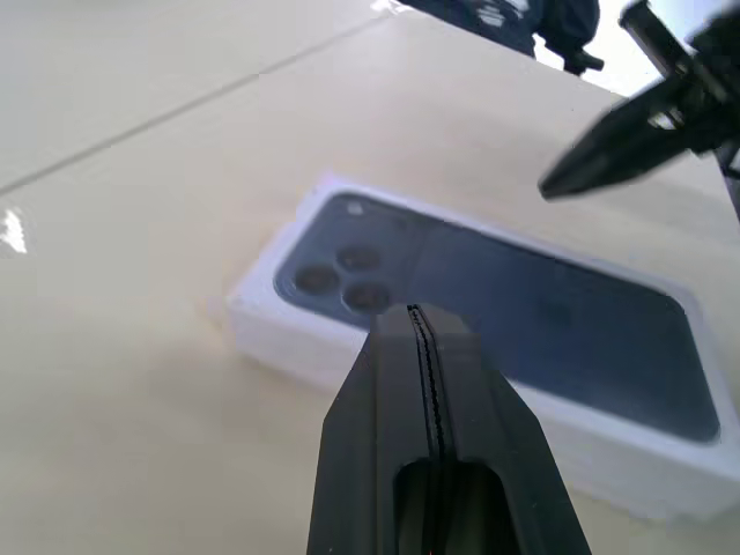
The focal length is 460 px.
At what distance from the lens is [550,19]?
0.94 meters

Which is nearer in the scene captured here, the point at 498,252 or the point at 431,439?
the point at 431,439

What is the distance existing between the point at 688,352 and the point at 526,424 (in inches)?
5.46

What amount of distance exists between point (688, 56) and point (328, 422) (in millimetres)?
219

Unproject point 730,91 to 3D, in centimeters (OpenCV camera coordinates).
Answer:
(14.4, -7.5, 18.0)

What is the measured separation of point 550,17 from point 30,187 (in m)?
1.03

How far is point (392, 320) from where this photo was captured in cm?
8.5

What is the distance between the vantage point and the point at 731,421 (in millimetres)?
146

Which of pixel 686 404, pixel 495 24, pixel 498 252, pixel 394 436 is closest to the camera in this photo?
pixel 394 436

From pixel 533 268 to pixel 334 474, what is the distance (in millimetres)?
147

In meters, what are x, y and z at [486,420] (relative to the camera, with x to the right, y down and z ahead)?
(0.016, 0.020, 0.063)

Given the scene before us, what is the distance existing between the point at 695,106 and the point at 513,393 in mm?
186

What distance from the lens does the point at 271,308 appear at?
0.504ft

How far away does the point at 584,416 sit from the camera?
0.450ft

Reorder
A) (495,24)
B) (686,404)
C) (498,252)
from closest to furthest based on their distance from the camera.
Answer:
(686,404)
(498,252)
(495,24)

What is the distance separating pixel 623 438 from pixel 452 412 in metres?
0.10

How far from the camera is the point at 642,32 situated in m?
0.20

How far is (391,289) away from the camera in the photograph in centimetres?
16.2

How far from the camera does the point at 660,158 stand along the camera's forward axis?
0.19m

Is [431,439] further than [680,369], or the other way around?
[680,369]

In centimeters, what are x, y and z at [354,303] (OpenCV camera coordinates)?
(-0.5, 0.8, 15.7)

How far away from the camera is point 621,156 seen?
19.3 cm

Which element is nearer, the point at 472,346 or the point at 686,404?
the point at 472,346
